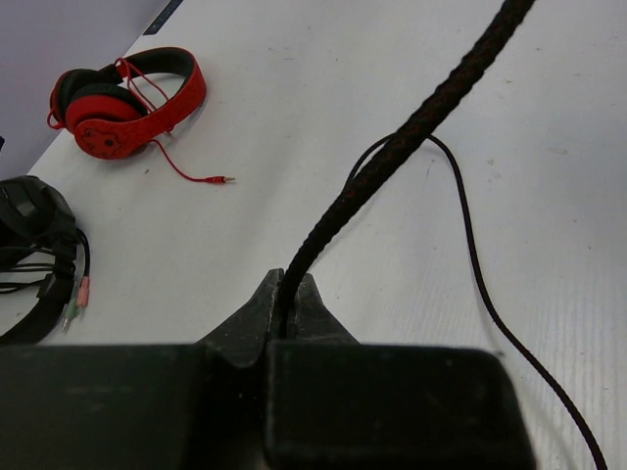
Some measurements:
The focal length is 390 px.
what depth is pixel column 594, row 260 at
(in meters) 0.27 m.
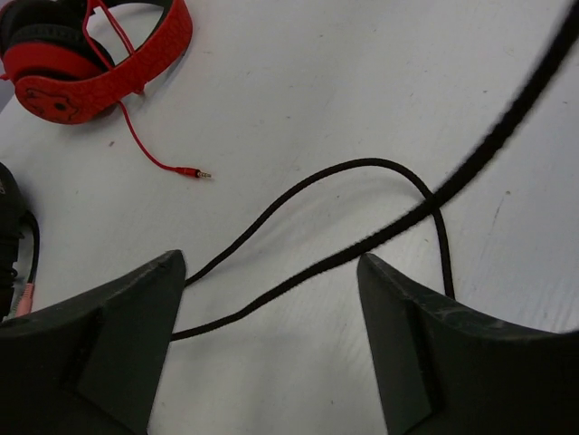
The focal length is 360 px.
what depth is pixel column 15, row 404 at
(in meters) 0.06 m.
